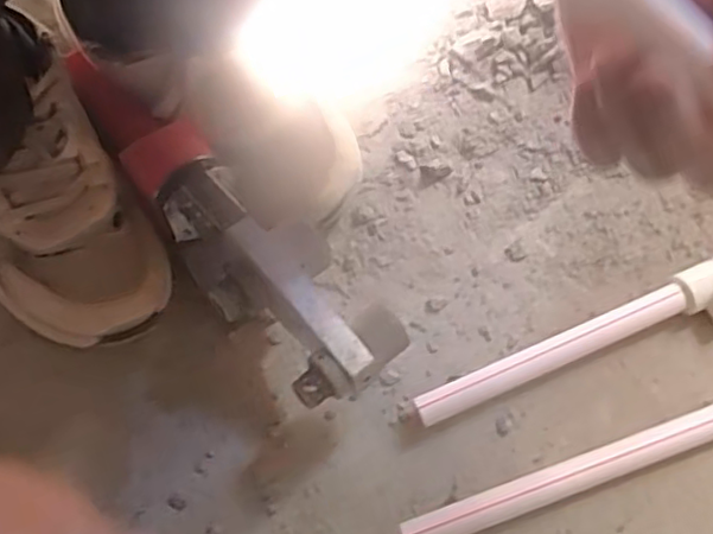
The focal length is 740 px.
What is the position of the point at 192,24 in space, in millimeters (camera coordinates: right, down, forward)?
(-109, -161, 489)

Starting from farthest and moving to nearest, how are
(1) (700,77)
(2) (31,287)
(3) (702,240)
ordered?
1. (3) (702,240)
2. (2) (31,287)
3. (1) (700,77)

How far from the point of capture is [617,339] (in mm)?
512

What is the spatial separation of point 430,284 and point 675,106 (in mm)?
301

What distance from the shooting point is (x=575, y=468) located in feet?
1.573

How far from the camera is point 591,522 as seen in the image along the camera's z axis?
0.465 meters

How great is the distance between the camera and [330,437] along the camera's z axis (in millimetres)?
495

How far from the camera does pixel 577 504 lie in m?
0.470

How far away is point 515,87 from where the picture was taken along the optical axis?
60.0cm

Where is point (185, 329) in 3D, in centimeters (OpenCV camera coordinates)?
(-11.9, 4.3, 52.3)

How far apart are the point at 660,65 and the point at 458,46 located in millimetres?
374

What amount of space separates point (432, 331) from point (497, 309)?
0.165 ft

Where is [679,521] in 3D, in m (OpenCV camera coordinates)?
(0.205, 0.162, 0.464)

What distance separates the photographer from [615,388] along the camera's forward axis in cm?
50.0

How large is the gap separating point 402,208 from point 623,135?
0.987 ft

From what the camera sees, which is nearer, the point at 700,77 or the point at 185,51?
the point at 700,77

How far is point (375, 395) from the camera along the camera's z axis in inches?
19.82

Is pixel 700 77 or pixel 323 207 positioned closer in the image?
pixel 700 77

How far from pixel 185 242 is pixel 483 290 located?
0.216 meters

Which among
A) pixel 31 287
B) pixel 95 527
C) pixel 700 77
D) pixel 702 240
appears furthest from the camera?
pixel 702 240

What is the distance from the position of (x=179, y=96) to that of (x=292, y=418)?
0.231 meters

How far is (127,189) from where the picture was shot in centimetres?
51.6

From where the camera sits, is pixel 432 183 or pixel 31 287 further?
pixel 432 183
